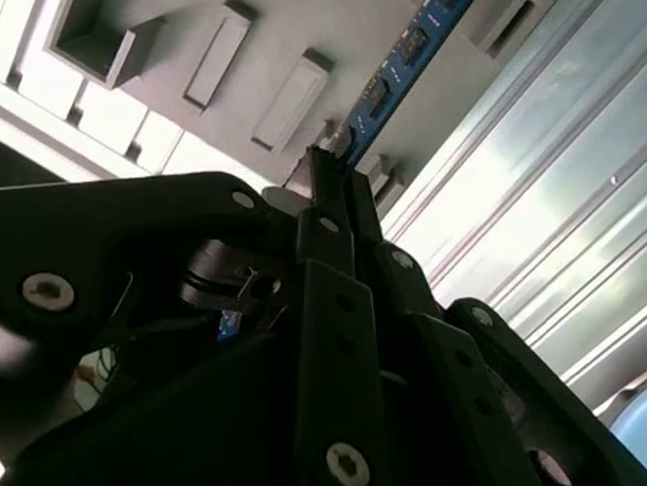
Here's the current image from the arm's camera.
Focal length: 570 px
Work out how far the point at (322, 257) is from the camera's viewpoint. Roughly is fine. 4 inches.
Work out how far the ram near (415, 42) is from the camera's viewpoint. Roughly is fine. 6 inches.
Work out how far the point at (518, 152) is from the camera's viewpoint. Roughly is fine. 13 inches.
